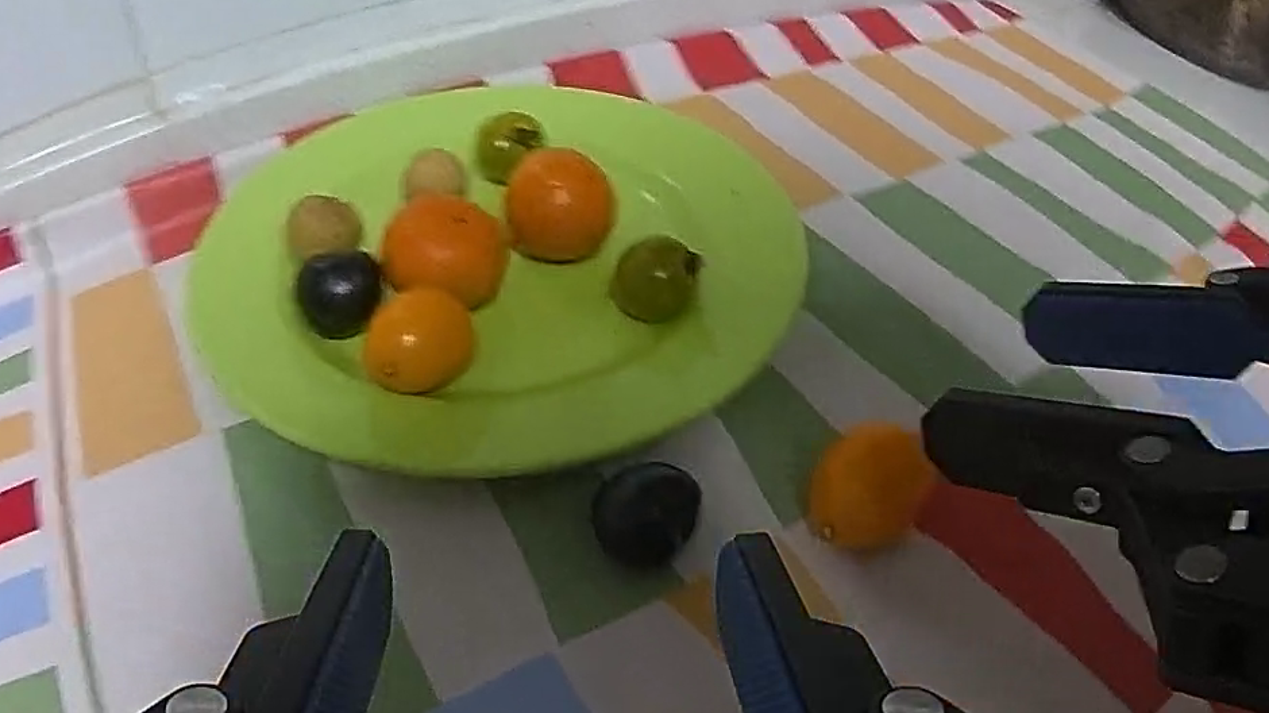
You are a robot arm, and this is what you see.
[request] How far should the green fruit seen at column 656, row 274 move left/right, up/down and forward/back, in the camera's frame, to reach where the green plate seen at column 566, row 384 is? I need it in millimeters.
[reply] 29mm to the left, 34mm down, 7mm back
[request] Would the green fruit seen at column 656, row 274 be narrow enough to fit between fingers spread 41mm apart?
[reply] yes
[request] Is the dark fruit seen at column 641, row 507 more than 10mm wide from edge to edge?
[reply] yes
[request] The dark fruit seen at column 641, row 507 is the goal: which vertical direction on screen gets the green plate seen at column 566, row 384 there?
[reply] down
